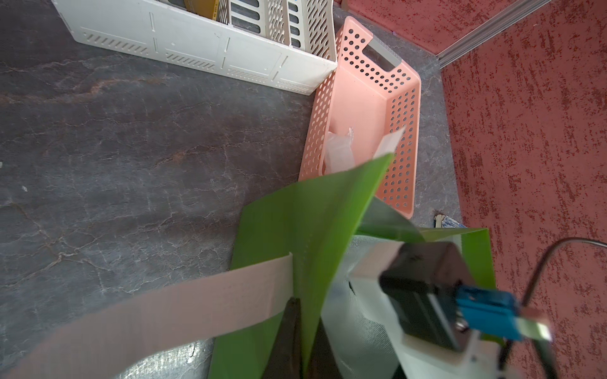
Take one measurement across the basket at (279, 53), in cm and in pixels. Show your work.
True size ≈ 31.4 cm
Edge pixels: (101, 47), (335, 47)
Size in pixels = 335 - 101 = 234 px
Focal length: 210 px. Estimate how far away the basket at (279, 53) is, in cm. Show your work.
Depth = focal length * true size / size in pixels = 210 * 31.4 / 234 = 28.2 cm
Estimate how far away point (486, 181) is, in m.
0.63
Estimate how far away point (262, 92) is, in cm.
36.3
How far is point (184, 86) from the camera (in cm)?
30.4
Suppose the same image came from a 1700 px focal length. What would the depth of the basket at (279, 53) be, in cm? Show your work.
Depth = focal length * true size / size in pixels = 1700 * 31.4 / 234 = 228.1 cm
